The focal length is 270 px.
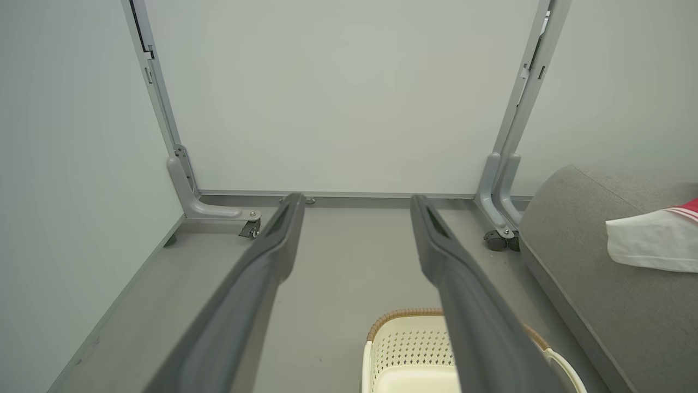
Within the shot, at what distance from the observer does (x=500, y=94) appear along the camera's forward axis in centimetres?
74.7

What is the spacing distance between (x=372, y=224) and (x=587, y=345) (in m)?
0.577

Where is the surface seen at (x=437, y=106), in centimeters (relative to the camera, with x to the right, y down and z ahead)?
(24.6, -22.9, 75.9)

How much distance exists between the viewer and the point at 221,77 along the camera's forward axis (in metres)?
0.689

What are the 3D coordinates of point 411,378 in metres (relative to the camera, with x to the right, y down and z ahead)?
(0.114, 0.358, 0.488)

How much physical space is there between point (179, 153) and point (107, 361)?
53.4 cm

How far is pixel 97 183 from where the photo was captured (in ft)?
1.526

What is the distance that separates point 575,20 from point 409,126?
1.605 feet

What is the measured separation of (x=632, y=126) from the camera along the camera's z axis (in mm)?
805

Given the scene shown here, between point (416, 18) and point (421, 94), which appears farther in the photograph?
point (421, 94)

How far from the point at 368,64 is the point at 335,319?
0.628 m

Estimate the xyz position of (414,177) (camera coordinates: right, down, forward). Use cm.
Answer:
(20.9, -3.3, 87.8)

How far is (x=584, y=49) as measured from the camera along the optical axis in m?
0.689

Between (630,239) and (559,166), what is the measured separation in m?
0.569

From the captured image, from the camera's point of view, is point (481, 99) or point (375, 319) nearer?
point (375, 319)

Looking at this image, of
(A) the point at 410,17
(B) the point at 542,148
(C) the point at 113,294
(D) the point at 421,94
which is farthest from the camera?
(B) the point at 542,148

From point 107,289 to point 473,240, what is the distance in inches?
36.17

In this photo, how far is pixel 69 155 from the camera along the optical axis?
0.407 m

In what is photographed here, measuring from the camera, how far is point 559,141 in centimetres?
82.8

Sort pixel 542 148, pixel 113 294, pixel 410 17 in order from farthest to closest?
1. pixel 542 148
2. pixel 410 17
3. pixel 113 294

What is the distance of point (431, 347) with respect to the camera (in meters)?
0.492

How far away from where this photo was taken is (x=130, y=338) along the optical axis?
1.764ft

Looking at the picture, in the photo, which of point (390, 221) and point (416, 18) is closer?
point (416, 18)
